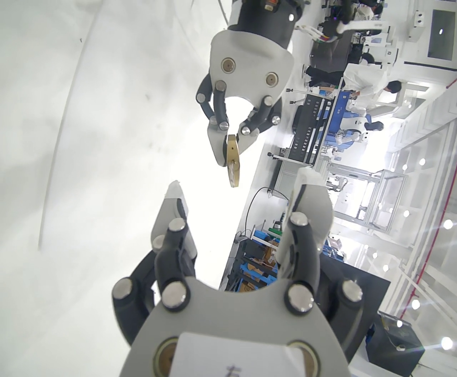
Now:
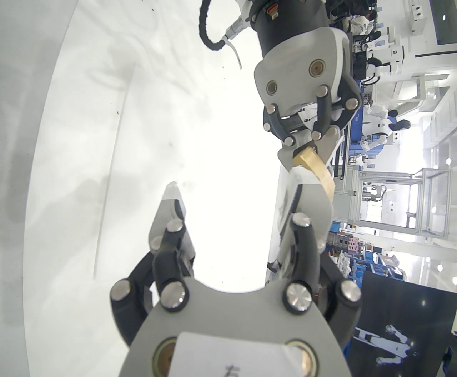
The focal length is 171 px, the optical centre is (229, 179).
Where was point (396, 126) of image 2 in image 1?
[371, 126]
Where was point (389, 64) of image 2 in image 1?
[380, 64]
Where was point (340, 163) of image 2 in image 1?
[313, 151]
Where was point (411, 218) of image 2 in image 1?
[362, 211]
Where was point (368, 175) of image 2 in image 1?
[335, 167]
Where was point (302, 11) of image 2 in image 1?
moved
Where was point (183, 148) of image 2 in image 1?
[164, 105]
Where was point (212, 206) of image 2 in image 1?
[190, 179]
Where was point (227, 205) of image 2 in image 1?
[205, 179]
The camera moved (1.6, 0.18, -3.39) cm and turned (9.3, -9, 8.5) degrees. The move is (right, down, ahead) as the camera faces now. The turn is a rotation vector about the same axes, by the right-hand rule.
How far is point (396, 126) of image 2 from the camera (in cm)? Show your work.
Same point in image 1: (371, 126)
Lens distortion: too large to triangulate
Depth by eye ≈ 262.9 cm
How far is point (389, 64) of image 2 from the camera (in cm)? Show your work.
Same point in image 1: (380, 64)
Lens distortion: too large to triangulate
Depth by eye ≈ 281.3 cm
